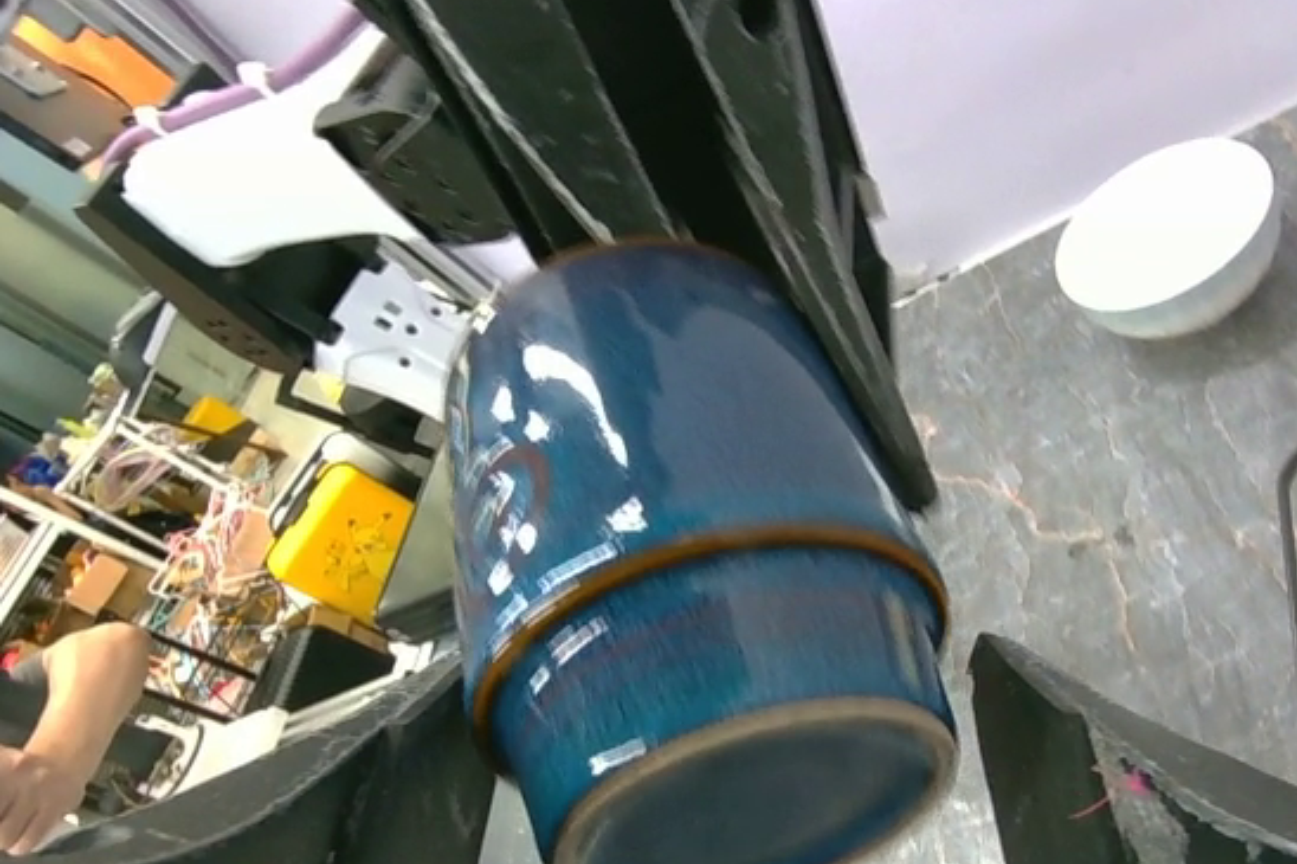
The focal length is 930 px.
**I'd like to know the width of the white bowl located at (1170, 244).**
11.9 centimetres.

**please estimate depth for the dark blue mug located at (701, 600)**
9.7 centimetres.

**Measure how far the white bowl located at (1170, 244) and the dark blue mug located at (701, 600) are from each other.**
55.4 centimetres.

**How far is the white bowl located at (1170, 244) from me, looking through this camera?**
55.3 centimetres.

